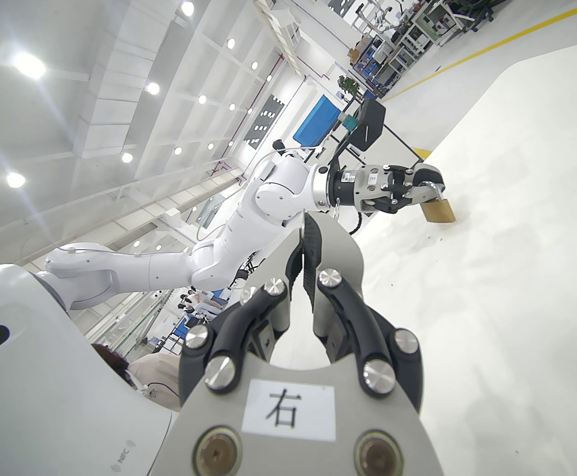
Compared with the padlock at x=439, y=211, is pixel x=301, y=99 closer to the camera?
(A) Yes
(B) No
(B)
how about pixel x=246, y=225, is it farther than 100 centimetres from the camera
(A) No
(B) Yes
(A)
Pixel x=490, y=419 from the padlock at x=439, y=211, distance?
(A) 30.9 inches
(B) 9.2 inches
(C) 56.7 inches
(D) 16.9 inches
(B)
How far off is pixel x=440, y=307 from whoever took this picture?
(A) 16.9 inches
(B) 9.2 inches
(B)
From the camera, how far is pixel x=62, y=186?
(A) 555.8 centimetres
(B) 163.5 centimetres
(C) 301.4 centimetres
(C)
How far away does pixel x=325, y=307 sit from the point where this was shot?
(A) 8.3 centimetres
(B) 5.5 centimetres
(A)
